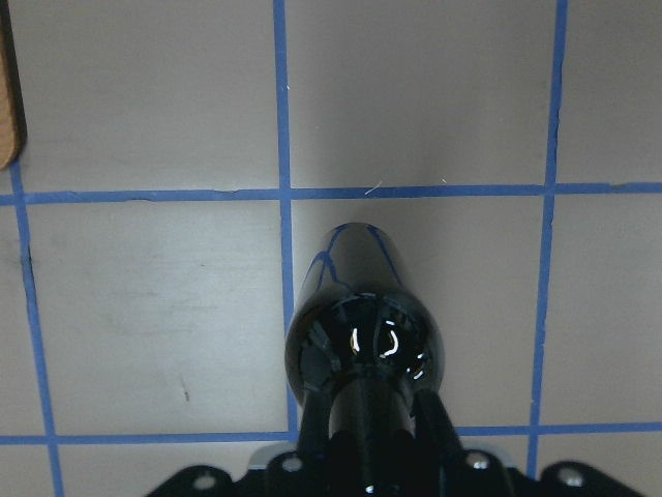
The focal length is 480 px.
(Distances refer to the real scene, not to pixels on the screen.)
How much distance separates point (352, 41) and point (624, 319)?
1.194ft

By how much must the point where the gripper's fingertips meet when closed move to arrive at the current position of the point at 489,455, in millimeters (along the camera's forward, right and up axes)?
(-45, 25, 9)

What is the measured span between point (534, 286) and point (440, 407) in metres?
0.344

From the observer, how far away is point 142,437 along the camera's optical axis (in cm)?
47.6

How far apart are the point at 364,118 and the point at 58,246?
0.304 metres

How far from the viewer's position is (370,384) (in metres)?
0.174

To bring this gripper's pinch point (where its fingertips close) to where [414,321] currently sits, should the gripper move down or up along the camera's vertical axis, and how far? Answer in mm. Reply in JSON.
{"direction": "up", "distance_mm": 28}

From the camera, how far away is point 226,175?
16.98 inches

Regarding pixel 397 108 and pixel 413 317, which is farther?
pixel 397 108

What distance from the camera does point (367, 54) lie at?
1.360 feet

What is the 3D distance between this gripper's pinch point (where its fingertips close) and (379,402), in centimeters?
0.7

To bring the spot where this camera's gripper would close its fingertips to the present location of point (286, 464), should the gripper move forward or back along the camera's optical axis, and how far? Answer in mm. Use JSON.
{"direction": "back", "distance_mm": 48}

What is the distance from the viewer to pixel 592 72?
41.9cm

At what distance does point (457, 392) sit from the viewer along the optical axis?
1.545 feet

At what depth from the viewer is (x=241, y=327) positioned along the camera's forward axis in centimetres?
45.7

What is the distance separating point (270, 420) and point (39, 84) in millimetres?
373

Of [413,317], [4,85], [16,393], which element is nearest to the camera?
[413,317]

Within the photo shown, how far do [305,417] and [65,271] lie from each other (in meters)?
0.390

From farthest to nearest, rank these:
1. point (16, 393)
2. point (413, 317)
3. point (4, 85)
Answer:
point (16, 393) > point (4, 85) > point (413, 317)

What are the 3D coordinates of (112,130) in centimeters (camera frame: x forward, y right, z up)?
(42.3, -19.8, 10.3)

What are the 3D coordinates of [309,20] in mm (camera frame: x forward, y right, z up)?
(409, -22, 194)

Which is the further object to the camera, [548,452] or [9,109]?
[548,452]

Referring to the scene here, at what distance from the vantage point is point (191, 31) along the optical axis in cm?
41.0

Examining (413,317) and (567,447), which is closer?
(413,317)

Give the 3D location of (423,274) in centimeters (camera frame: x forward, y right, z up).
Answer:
(45.0, 8.3, -2.6)

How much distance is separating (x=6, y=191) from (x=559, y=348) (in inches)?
21.12

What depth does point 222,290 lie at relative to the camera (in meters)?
0.450
